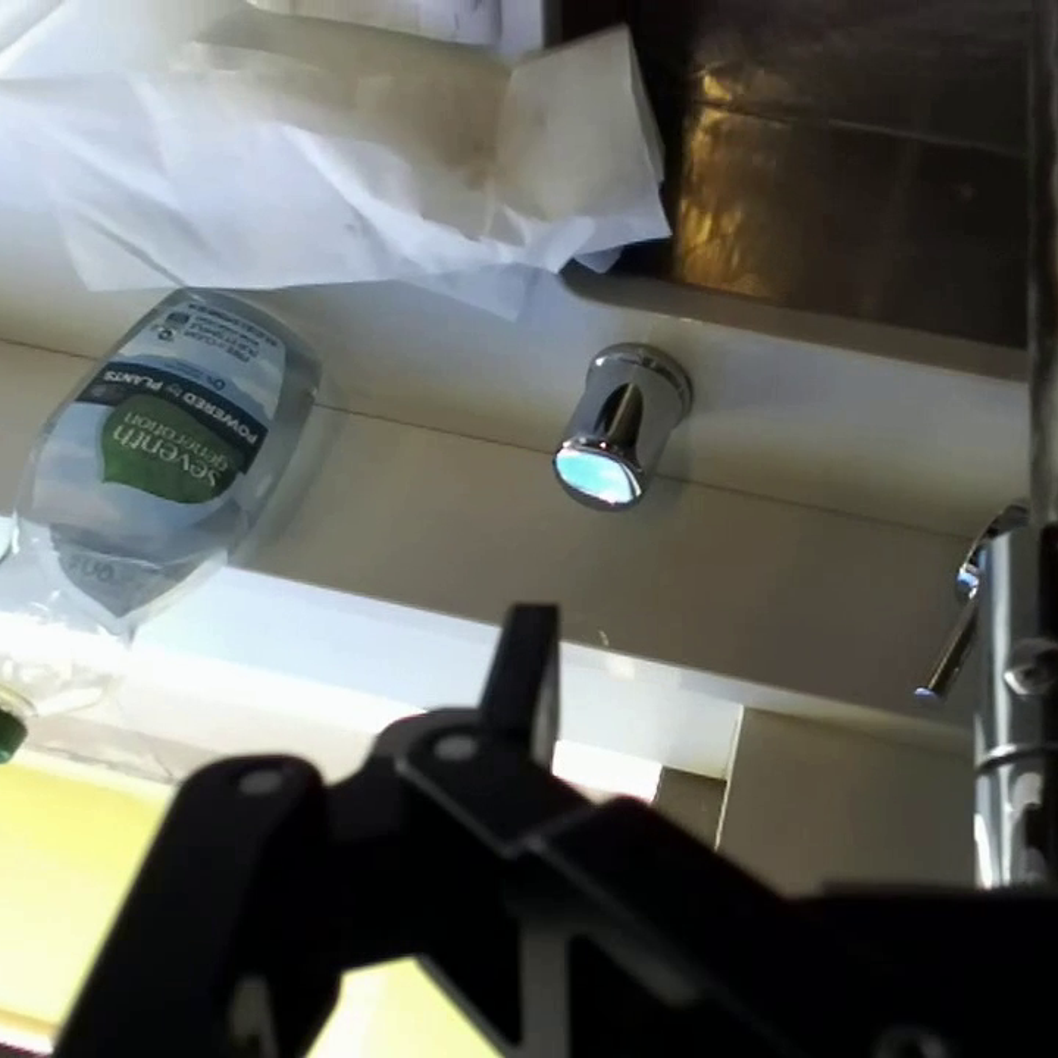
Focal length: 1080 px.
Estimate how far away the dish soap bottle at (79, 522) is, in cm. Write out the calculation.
True size ≈ 7.2 cm
Edges: (25, 474), (170, 603)
Size in pixels = √((170 − 25)² + (603 − 474)²) = 194 px
Distance from the camera = focal length × true size ÷ size in pixels = 1080 × 7.2 ÷ 194 = 40.1 cm
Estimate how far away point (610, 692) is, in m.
0.483
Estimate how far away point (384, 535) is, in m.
0.487
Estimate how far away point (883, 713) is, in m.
0.446
